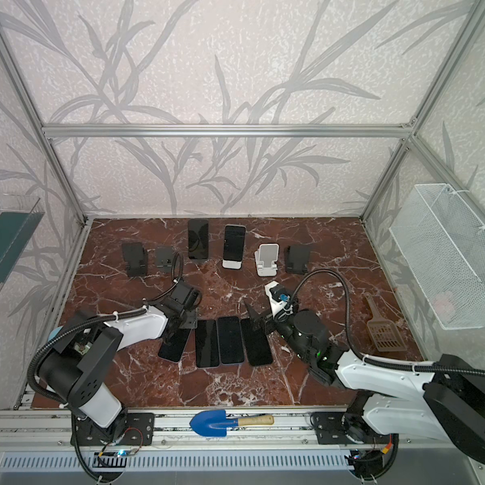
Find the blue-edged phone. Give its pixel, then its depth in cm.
(229, 327), 92.6 cm
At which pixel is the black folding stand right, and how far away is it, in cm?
(297, 256), 103.7 cm
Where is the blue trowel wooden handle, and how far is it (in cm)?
(214, 423), 77.0 cm
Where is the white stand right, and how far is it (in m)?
(267, 257), 1.037 m
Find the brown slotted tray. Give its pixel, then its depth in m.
(386, 335), 0.920 m
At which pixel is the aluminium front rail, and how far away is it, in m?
(292, 429), 0.771 m
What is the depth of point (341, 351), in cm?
64.2
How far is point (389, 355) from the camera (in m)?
0.892
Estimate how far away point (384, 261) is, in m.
1.164
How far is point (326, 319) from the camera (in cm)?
96.0
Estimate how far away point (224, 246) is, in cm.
103.6
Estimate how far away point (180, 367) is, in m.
0.861
